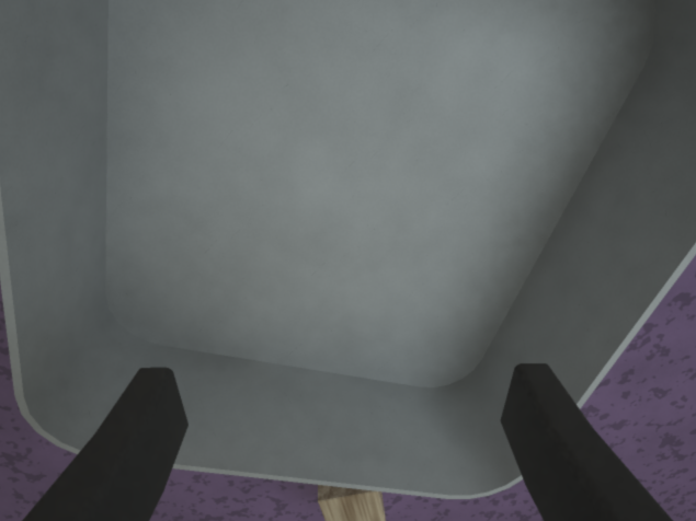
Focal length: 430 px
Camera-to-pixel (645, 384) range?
28.1 cm.
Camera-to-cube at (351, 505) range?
26.3 cm.
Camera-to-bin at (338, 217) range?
20.5 cm.
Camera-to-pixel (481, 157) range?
19.5 cm.
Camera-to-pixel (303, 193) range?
19.8 cm.
